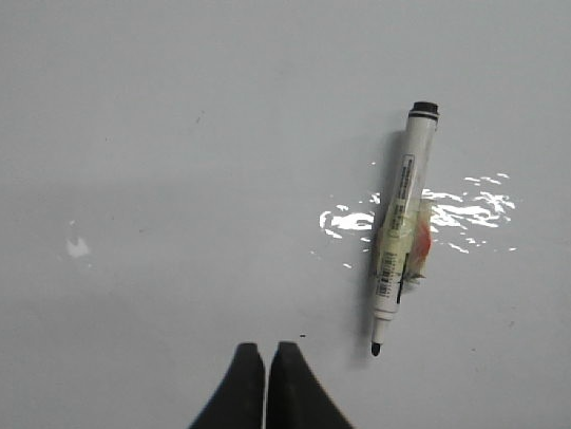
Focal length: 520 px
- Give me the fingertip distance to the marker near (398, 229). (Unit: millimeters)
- It's 174 mm.
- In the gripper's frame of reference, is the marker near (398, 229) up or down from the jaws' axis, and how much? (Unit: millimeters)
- Move the gripper 22 mm down.
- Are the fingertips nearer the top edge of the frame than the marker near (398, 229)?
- No.
